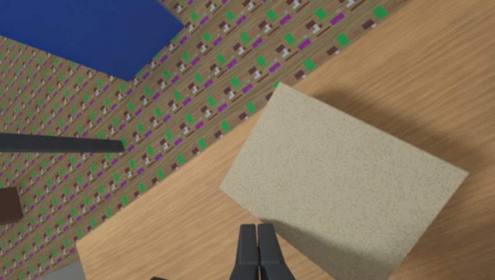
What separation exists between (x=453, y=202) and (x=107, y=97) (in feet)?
6.440

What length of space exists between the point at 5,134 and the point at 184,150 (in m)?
0.828

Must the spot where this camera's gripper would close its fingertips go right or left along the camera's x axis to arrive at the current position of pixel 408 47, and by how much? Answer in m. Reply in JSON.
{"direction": "right", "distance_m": 0.121}

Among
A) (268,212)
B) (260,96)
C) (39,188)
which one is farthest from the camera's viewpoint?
(39,188)

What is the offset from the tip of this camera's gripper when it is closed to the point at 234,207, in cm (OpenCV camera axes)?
(-1.9, 0.9, 8.1)

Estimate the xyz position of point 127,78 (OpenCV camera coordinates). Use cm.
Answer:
(-89.2, -45.6, 148.5)

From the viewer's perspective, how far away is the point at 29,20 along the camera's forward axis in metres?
0.924

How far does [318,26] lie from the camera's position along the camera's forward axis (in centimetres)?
104.9

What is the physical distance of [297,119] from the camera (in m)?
0.124

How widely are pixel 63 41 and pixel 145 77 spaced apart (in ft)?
1.538

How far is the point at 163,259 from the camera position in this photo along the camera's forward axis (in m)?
0.230

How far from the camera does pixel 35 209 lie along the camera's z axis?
185.3cm

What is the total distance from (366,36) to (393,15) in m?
0.024

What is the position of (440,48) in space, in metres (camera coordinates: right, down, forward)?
(0.146, -0.069, 0.152)

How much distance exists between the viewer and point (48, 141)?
109.6 centimetres

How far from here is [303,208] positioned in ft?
0.391

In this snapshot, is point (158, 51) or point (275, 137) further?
point (158, 51)

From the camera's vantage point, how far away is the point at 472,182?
14.0cm

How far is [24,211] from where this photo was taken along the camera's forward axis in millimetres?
1919

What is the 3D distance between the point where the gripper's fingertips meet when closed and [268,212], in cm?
1.6

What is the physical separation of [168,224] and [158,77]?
1.418m

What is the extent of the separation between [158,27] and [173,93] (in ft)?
1.358

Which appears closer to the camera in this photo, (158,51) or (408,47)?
(408,47)

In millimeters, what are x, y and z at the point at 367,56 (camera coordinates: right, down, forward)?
(101, -70, 169)

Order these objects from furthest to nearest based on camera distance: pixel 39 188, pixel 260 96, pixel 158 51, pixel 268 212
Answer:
pixel 39 188
pixel 158 51
pixel 260 96
pixel 268 212

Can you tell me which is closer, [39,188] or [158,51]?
[158,51]

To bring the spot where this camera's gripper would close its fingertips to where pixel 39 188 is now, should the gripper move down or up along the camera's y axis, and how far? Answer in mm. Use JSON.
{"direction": "down", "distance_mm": 392}
